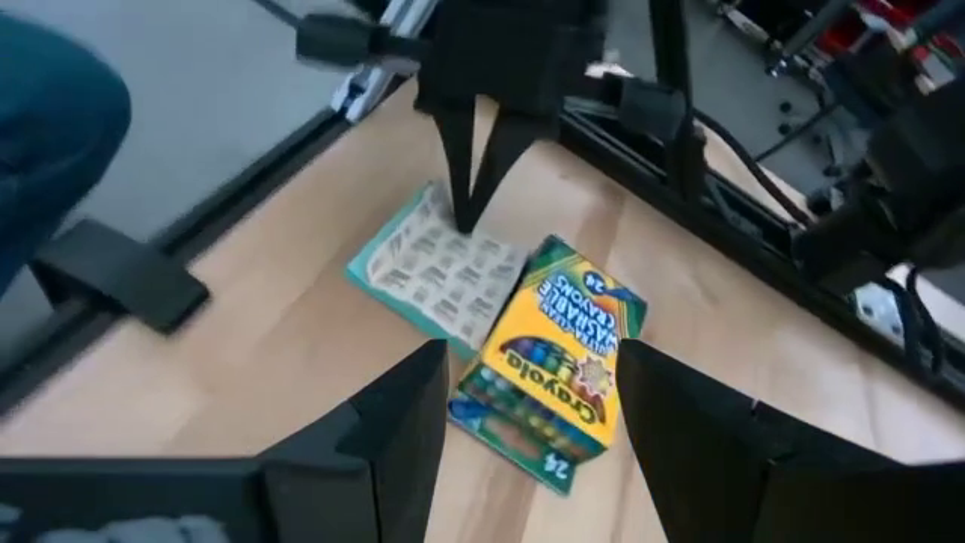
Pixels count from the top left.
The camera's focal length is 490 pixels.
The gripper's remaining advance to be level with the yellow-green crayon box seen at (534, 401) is 87 millimetres.
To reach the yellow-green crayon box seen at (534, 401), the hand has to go right.
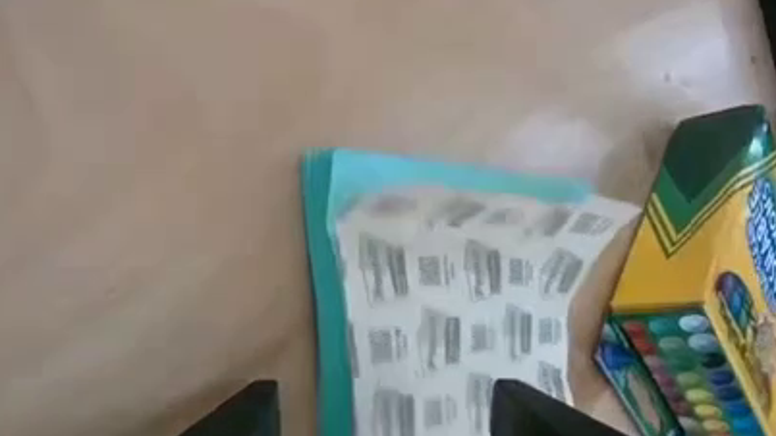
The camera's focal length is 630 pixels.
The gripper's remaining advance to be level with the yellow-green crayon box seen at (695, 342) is 72 millimetres.
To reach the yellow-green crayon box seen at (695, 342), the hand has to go right.
